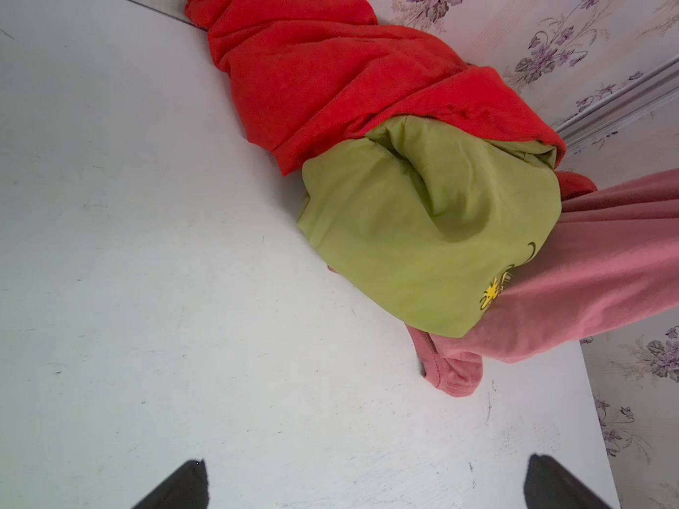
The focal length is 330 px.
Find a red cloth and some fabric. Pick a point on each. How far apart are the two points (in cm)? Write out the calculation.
Red cloth: at (325, 71), depth: about 26.1 cm
Fabric: at (657, 240), depth: about 26.4 cm
Gap in the image plane: about 29.4 cm
Depth gap = 26.4 - 26.1 = 0.3 cm
Total distance = sqrt(gap in the image plane^2 + depth gap^2) = sqrt(29.4^2 + 0.3^2) = 29.4 cm
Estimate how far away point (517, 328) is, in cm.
32.1
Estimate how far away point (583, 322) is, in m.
0.293
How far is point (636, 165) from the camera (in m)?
0.589
